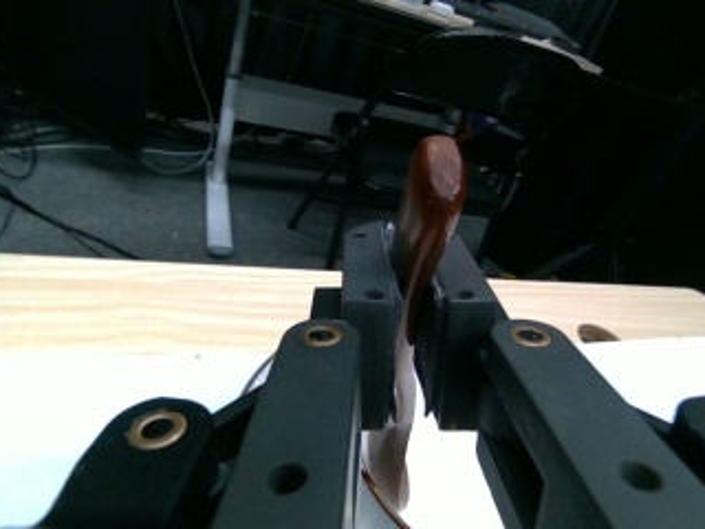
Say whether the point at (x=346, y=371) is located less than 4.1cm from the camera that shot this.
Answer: No.
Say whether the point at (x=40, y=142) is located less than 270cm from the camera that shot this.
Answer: Yes.
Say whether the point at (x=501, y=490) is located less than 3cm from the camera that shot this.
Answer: No.
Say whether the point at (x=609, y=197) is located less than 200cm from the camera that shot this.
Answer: Yes.
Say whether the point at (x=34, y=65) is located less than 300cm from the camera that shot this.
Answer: Yes.
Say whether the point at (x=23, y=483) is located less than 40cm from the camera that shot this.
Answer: Yes.
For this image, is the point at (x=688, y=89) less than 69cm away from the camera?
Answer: No.
